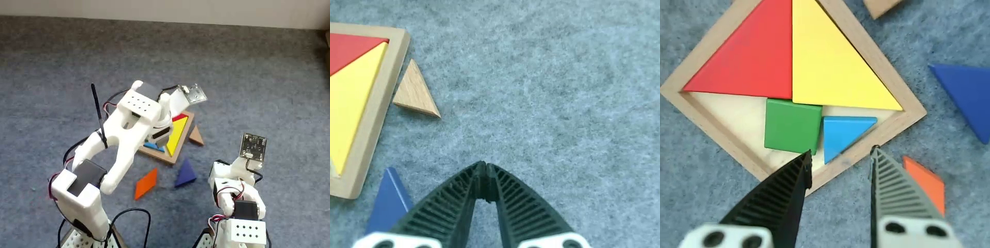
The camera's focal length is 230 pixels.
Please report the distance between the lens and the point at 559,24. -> About 166 mm from the camera.
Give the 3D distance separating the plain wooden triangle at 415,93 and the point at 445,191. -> About 82 mm apart.
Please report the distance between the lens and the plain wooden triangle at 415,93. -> Looks like 155 mm.
